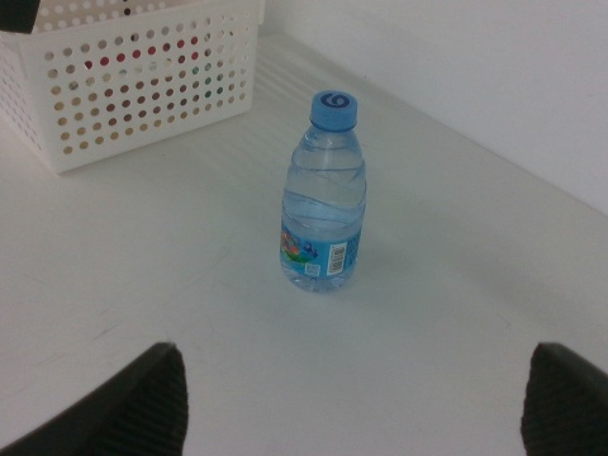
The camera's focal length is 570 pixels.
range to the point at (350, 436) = 38.2 centimetres
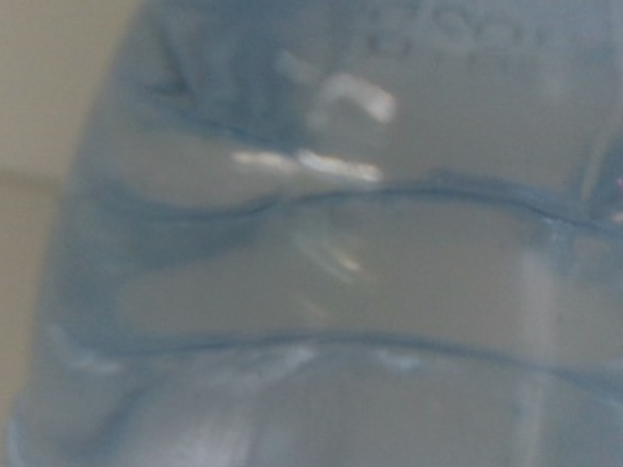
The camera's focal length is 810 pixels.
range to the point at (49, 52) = 22.9 centimetres
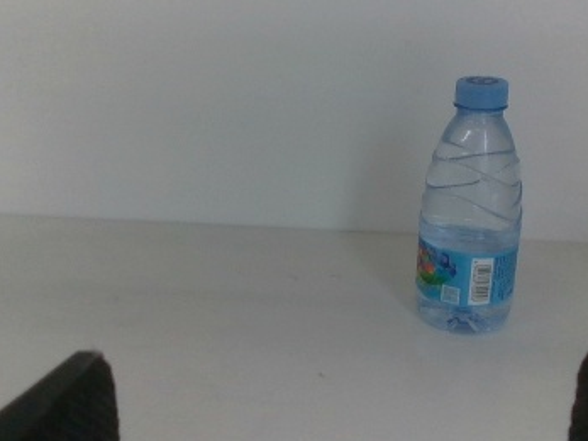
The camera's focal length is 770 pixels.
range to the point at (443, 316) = 50.4 centimetres
